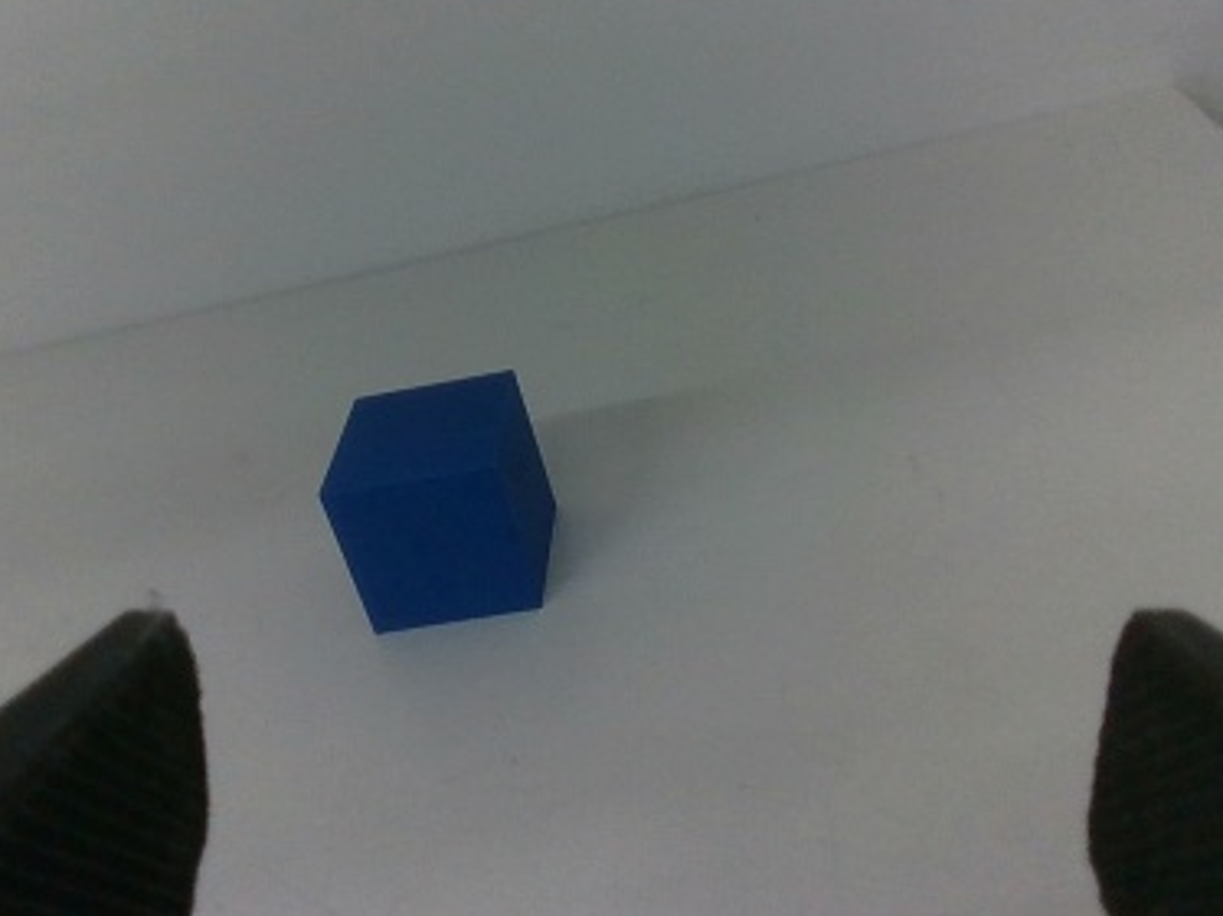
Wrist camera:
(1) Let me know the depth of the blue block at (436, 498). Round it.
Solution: It's 40 cm away.
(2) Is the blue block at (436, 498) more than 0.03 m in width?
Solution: Yep.
